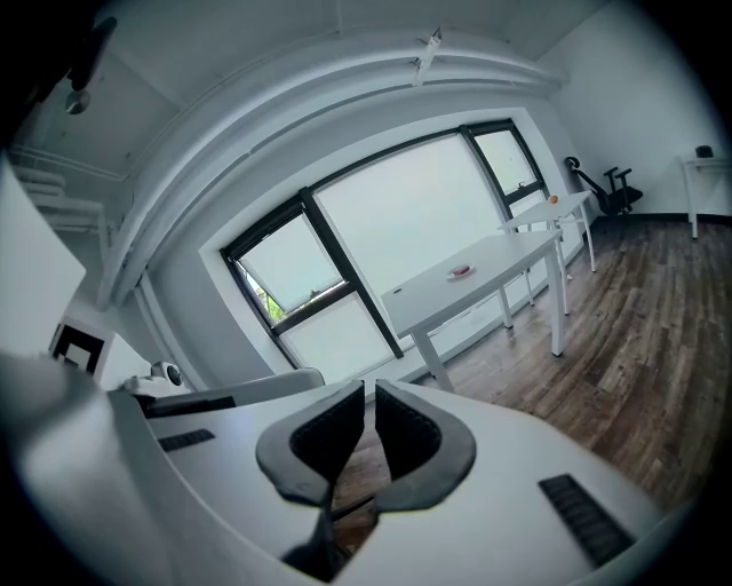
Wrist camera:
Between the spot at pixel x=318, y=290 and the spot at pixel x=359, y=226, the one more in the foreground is the spot at pixel x=359, y=226.
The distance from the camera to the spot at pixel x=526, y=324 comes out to 3 ft.
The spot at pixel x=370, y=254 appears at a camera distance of 5 ft.
